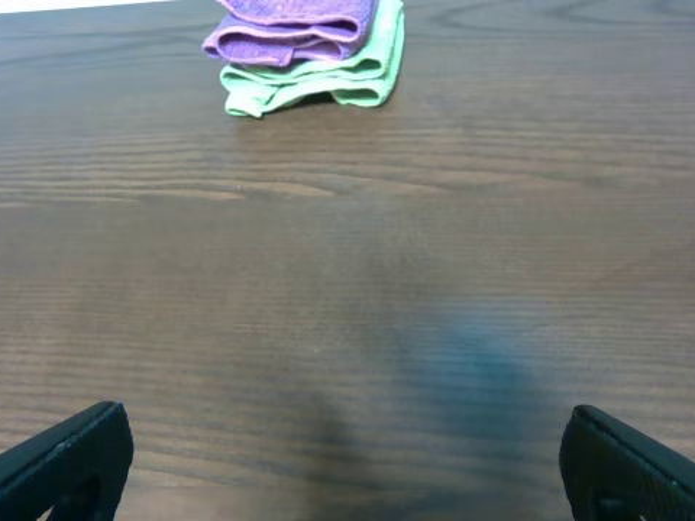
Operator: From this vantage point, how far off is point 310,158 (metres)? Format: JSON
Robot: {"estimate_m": 0.339}
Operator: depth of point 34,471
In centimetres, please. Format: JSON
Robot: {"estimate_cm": 6.7}
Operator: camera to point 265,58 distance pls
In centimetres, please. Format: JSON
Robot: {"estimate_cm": 35.3}
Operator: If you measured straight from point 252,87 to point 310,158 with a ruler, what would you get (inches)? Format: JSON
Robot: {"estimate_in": 3.3}
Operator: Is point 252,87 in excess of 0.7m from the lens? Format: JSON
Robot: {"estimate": false}
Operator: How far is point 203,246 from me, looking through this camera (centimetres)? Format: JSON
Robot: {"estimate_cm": 29.1}
